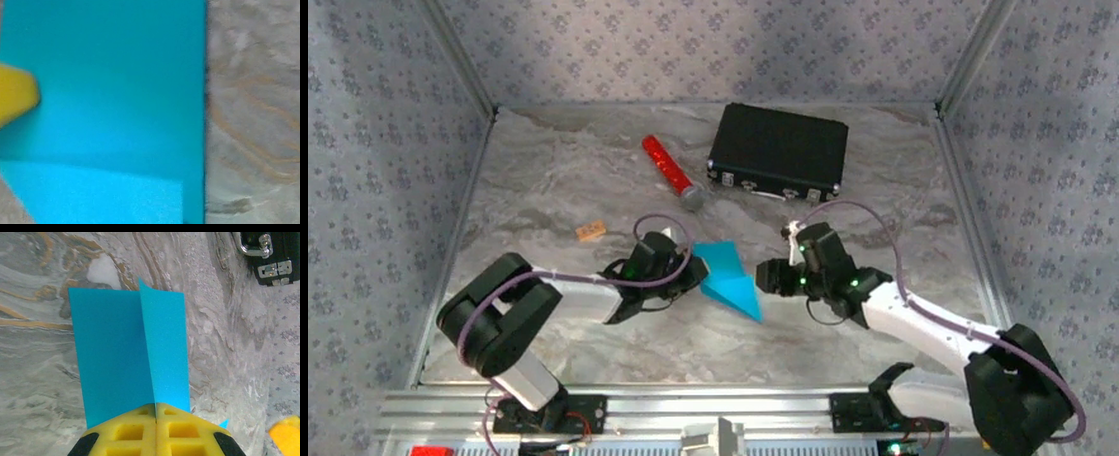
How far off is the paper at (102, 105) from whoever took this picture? 19.0 cm
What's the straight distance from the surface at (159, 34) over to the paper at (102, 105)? 4.3 cm
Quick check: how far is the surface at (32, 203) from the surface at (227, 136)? 9.3 cm
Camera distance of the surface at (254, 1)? 17.5 cm
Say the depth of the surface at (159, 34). 19.1 cm
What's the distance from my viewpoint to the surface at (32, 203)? 18.6 cm
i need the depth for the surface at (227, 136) 17.0 cm
